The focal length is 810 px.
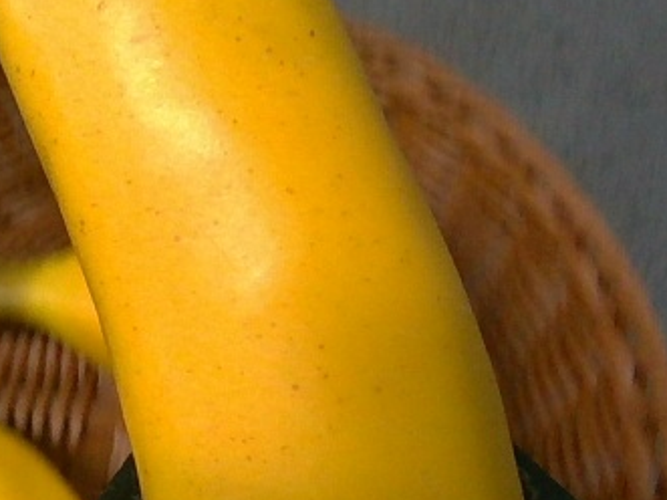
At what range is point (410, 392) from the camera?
72 mm

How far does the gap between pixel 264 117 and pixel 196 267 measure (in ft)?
0.05

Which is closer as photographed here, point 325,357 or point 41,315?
point 325,357

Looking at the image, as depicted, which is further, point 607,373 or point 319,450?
point 607,373

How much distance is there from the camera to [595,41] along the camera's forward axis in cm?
36.7

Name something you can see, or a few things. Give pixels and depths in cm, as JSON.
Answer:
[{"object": "banana", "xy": [271, 309], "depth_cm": 7.0}]

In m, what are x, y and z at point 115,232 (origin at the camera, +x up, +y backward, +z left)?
(0.002, -0.074, 0.021)

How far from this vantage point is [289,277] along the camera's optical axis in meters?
0.07

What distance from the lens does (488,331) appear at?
232 mm

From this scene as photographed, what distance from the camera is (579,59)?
358 mm

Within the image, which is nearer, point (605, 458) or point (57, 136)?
point (57, 136)

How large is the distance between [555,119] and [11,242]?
214 mm

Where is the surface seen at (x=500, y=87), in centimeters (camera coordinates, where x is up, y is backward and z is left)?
(6.6, -34.0, -6.7)

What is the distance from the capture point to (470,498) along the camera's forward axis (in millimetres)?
74

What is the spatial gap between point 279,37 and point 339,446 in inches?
1.52

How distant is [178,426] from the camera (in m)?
0.07

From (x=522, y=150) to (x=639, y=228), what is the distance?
0.10m

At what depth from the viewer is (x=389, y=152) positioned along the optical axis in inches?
3.26
